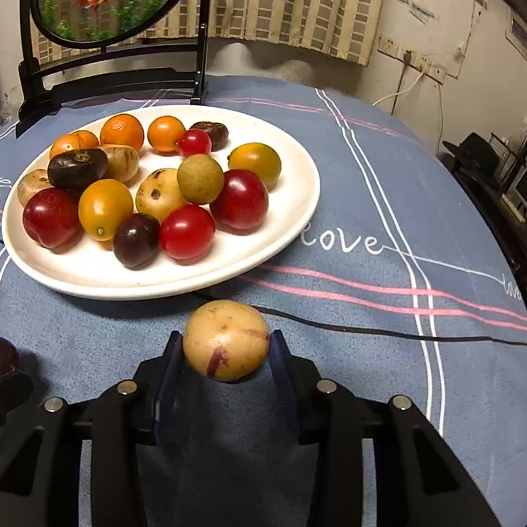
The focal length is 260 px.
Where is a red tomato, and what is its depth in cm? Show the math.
Position in the image: (188, 229)
Edge pixels: (167, 253), (208, 212)
Size in pixels = √((208 − 167)² + (253 − 212)²) = 58 px
Actual size ≈ 3.1 cm
Distance = focal length × actual size ÷ size in pixels = 260 × 3.1 ÷ 58 = 13.9 cm
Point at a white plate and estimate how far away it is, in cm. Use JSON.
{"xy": [87, 270], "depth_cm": 14.5}
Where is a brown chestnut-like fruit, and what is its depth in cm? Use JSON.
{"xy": [216, 131], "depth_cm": 22.5}
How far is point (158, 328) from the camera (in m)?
0.133
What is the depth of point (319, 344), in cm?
13.2
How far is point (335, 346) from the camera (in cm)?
13.1
